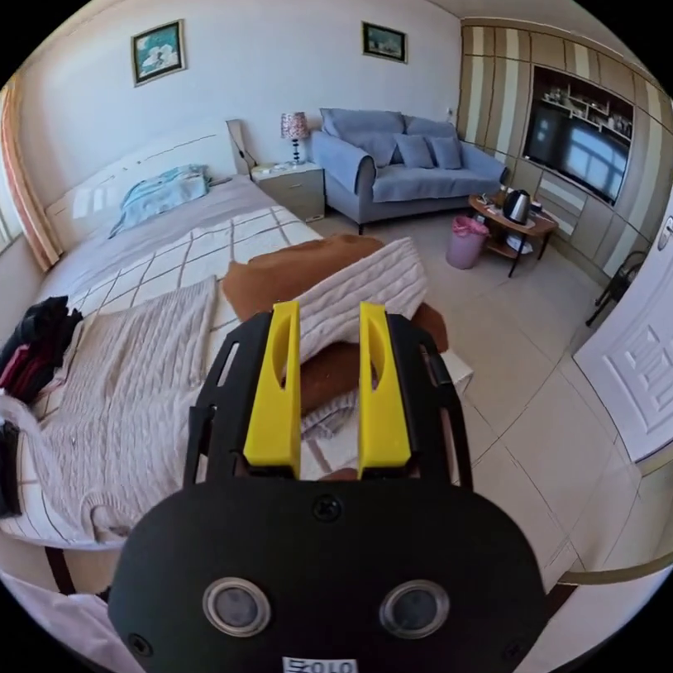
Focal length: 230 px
[request] What is the distance between the sofa @ <398, 166> and the spot at <166, 472>, measured point to point, in cm? Roughly is fine.
[reply] 253 cm
[request] Locate a bed with one point.
[reply] <183, 249>
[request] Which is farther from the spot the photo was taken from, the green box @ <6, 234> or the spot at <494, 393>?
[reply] There isn't a green box in this view.
[request] Depth-wise, the small table @ <513, 225> or the spot at <513, 477>: which comes first?
[reply] The spot at <513, 477>
